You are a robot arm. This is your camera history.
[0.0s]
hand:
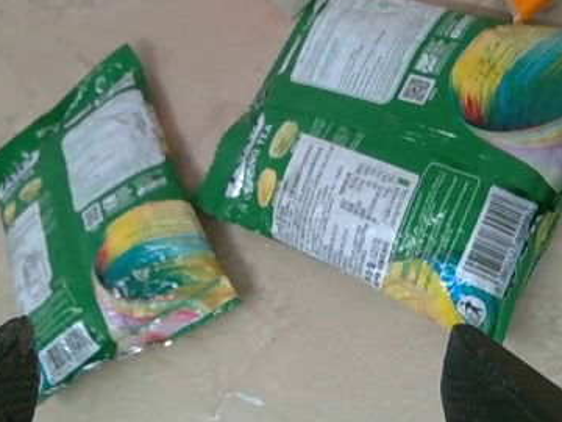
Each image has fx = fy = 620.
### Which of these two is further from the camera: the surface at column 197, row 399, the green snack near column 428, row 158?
The surface at column 197, row 399 is further.

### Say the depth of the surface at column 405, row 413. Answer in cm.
Estimated at 25.1 cm.

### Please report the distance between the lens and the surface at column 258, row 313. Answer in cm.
The camera is 29.3 cm from the surface at column 258, row 313.

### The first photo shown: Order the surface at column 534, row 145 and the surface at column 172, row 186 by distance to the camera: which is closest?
Going with the surface at column 534, row 145.

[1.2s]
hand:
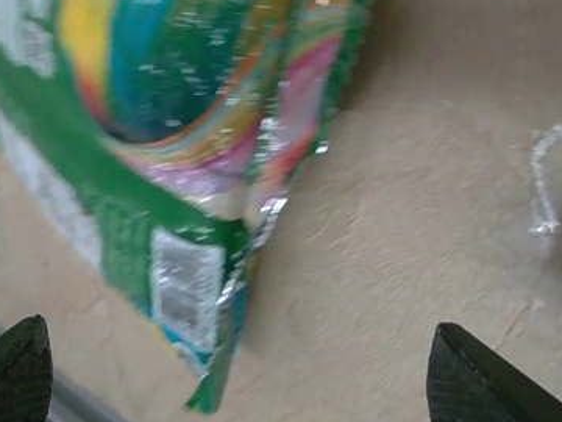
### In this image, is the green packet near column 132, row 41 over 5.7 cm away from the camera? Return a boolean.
True

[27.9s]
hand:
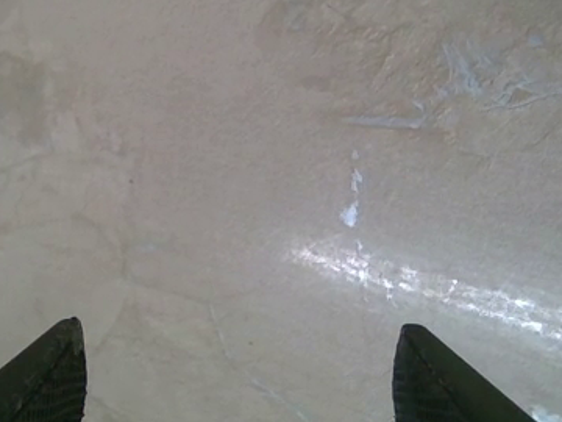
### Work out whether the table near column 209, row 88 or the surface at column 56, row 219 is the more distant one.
I think the surface at column 56, row 219.

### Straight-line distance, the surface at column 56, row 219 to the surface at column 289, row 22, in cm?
Just about 15.5 cm.

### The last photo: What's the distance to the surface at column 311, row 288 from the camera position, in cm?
Roughly 21.5 cm from the viewpoint.

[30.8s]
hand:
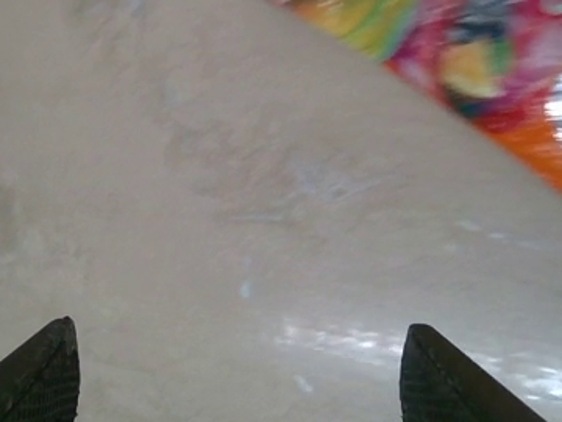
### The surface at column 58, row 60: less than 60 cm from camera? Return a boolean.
True

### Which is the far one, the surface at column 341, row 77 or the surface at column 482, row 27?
the surface at column 341, row 77

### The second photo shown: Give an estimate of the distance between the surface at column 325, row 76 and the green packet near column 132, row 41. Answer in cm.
roughly 4.0 cm

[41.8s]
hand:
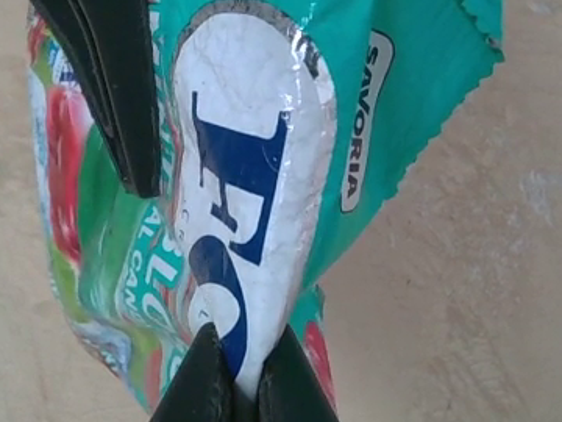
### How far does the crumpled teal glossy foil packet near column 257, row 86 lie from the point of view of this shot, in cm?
Its depth is about 7.1 cm.

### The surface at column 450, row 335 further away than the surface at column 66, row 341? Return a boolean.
True

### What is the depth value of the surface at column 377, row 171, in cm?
It's roughly 8.7 cm from the lens.

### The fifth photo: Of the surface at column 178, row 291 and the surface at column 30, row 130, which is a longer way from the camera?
The surface at column 30, row 130 is more distant.

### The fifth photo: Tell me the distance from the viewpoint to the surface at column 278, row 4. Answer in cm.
Around 6.8 cm.

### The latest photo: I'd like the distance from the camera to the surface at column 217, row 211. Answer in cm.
That's 8.0 cm.

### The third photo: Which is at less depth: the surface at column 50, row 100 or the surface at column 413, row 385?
Going with the surface at column 413, row 385.

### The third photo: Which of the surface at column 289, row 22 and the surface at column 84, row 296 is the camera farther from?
The surface at column 84, row 296 sits farther back.

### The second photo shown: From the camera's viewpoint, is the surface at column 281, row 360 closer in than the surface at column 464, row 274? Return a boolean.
False

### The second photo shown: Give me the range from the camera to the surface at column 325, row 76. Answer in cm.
About 10.9 cm.

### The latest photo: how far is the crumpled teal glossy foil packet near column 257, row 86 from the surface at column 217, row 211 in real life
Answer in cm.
The distance is about 1.8 cm.

